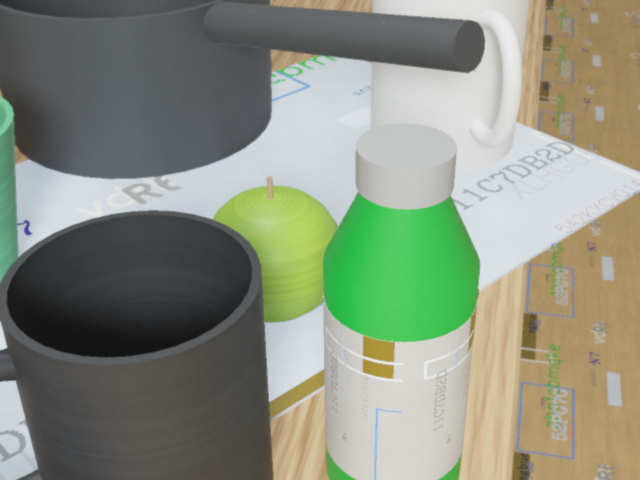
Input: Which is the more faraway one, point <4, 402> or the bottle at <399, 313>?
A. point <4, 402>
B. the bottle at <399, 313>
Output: A. point <4, 402>
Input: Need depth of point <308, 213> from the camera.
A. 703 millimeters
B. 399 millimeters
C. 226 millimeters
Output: B. 399 millimeters
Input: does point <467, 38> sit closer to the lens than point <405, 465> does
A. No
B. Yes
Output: A. No
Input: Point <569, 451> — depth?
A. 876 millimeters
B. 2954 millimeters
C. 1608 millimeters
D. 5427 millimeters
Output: C. 1608 millimeters
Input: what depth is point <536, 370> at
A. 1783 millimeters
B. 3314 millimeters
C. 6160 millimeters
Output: A. 1783 millimeters
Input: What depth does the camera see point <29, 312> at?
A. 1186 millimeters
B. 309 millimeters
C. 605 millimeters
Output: B. 309 millimeters
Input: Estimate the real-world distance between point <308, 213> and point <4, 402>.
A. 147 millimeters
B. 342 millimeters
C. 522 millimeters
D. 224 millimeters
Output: A. 147 millimeters
